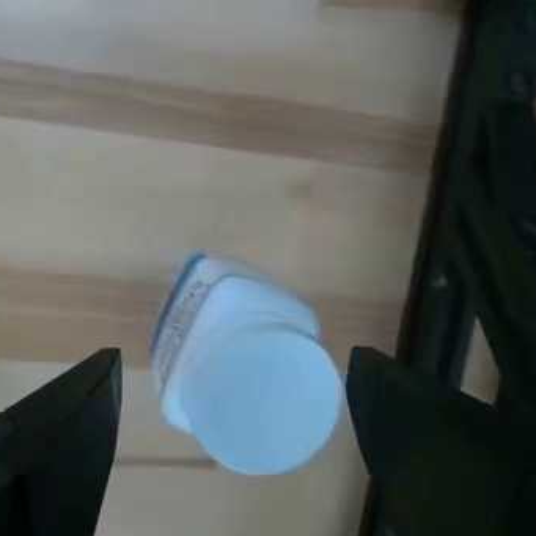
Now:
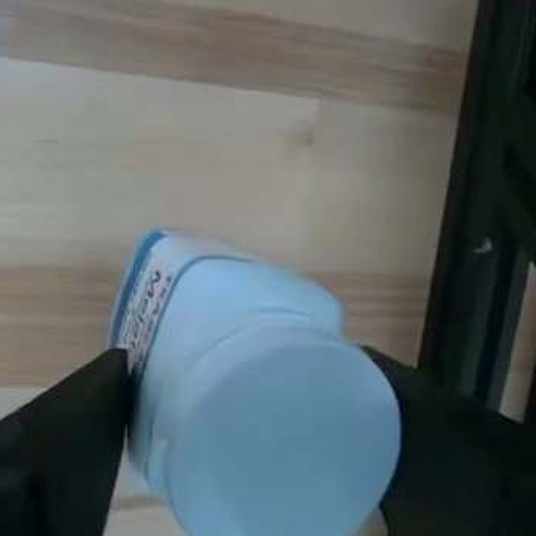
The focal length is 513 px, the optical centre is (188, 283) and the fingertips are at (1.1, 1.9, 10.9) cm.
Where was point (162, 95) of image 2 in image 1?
[195, 156]
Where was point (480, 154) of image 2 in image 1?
[441, 209]
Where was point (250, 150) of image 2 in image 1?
[260, 198]
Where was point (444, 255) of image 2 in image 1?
[414, 287]
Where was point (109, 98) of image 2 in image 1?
[157, 158]
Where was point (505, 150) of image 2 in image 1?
[457, 208]
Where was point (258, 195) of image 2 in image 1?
[264, 232]
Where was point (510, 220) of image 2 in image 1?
[457, 263]
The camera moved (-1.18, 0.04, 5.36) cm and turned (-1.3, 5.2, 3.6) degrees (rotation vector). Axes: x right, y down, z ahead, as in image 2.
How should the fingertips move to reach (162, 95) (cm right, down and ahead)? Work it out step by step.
Match in image 1: (195, 156)
Lens distortion: small
Corrected for the turn = (195, 156) rotated by (1.3, -5.2, -3.6) degrees = (140, 144)
Shift in y = 144 - 95 = 49 px
Pixels from centre = 144 - 283 = -139 px
Depth = (focal length * move down - pixels from centre * move ahead) / shift = (513 * 0.04 - (-139) * 5.36) / 49 = (20.52 - (-745.04)) / 49 = 765.56 / 49 = 15.6 cm
Right of the camera = (x - centre x) * depth / focal length = (162 - 188) * 15.6 / 513 = -0.8 cm
Down from the camera = (y - centre y) * depth / focal length = (95 - 283) * 15.6 / 513 = -5.7 cm
From the fingertips = (right, down, depth) - fingertips = (-0.8, -5.7, 15.6) - (1.1, 1.9, 10.9) = (-1.9, -7.6, 4.7) cm
Between the fingers? no
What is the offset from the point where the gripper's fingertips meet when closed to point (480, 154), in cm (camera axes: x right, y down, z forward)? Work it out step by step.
Match in image 1: (441, 209)
Lens distortion: small
Corrected for the turn = (441, 209) rotated by (1.3, -5.2, -3.6) degrees = (381, 186)
Shift in x = 381 - 480 = -99 px
Pixels from centre = 381 - 188 = 193 px
Depth = (focal length * move right - pixels from centre * move ahead) / shift = (513 * (-1.18) - 193 * 5.36) / (-99) = (-605.34 - 1034.48) / (-99) = -1639.82 / (-99) = 16.6 cm
Right of the camera = (x - centre x) * depth / focal length = (480 - 188) * 16.6 / 513 = 9.4 cm
Down from the camera = (y - centre y) * depth / focal length = (154 - 283) * 16.6 / 513 = -4.2 cm
From the fingertips = (right, down, depth) - fingertips = (9.4, -4.2, 16.6) - (1.1, 1.9, 10.9) = (8.3, -6.1, 5.7) cm
Between the fingers? no
